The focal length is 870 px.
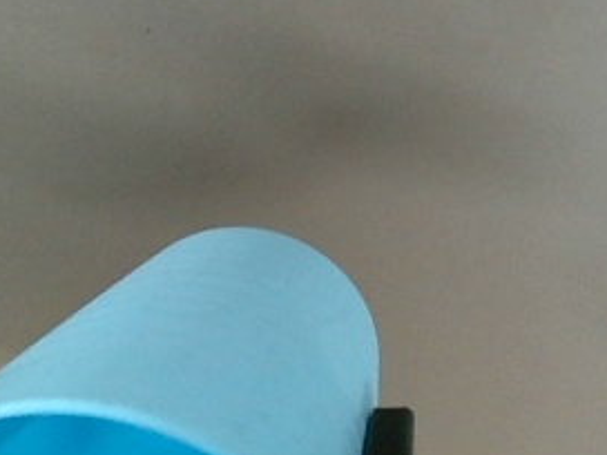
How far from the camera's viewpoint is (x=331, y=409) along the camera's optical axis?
141 mm

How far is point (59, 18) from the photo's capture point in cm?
35.0

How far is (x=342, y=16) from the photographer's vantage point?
316 mm

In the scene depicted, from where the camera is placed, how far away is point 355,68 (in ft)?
1.054

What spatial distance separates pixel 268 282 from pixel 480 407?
0.733 ft

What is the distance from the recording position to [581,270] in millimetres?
323

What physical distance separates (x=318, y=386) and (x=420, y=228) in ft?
0.662

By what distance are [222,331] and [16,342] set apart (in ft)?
0.991

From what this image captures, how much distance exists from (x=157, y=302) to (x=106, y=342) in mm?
15

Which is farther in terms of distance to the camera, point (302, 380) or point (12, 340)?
point (12, 340)

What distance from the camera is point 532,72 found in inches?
11.88

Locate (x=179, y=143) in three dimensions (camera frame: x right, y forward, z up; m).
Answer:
(-0.049, 0.354, 0.034)

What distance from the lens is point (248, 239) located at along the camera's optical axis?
0.569 ft

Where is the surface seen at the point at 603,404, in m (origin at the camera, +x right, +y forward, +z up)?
(0.120, 0.340, -0.071)

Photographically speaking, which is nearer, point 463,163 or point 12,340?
point 463,163

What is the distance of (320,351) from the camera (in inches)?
5.88

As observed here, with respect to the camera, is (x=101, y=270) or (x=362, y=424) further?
(x=101, y=270)

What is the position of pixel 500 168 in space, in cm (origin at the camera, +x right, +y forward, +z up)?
(7.4, 31.8, 2.2)

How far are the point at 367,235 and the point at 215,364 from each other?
219mm

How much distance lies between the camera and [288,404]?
5.14 inches

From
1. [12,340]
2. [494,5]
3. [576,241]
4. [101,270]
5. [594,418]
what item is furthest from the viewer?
[12,340]

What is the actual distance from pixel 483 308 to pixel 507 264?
0.071ft

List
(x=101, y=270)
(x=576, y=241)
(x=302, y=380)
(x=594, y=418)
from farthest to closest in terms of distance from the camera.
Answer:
1. (x=101, y=270)
2. (x=594, y=418)
3. (x=576, y=241)
4. (x=302, y=380)
